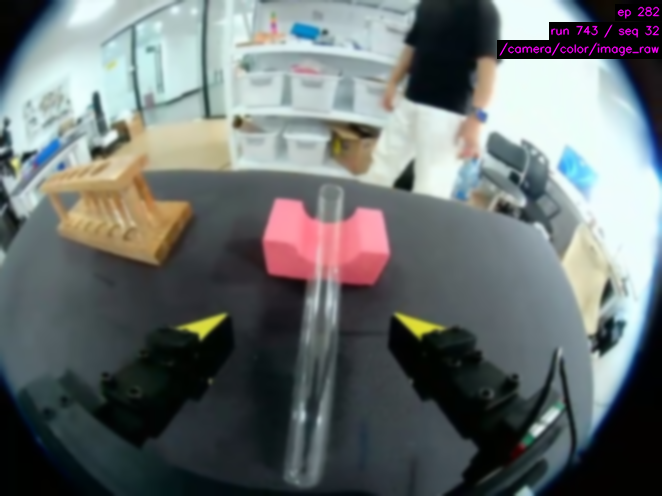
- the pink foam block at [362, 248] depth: 13 cm
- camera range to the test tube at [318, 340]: 10 cm
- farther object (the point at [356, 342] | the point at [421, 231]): The point at [421, 231]
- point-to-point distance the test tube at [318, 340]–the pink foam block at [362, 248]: 6 cm
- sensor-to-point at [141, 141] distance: 226 cm
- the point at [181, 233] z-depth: 17 cm
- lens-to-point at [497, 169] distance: 101 cm
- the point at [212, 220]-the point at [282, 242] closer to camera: The point at [282, 242]
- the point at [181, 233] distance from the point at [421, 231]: 23 cm
